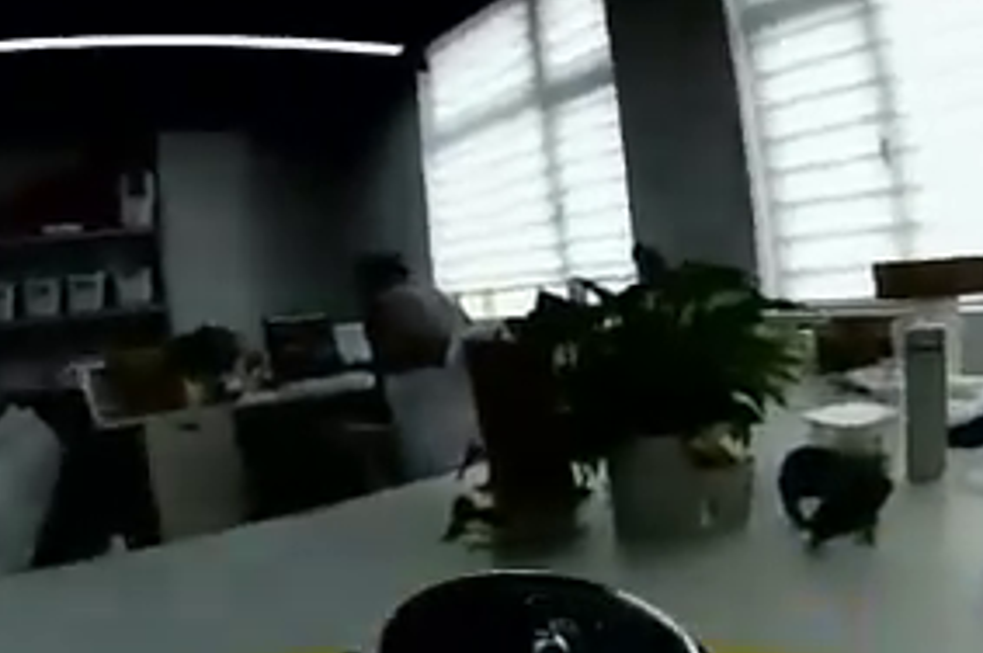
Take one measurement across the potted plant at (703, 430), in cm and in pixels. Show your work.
Real size: about 33.2 cm
Edges: (638, 279), (742, 518)
Apparent size = sqrt((742 - 638)^2 + (518 - 279)^2) = 261 px
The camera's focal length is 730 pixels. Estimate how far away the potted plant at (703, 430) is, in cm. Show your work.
Distance from the camera = focal length * real size / apparent size = 730 * 33.2 / 261 = 92.9 cm
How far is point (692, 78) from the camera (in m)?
2.701
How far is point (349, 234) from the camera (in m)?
5.201
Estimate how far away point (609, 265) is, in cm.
328.5
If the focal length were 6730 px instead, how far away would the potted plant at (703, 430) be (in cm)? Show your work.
Distance from the camera = focal length * real size / apparent size = 6730 * 33.2 / 261 = 856.1 cm
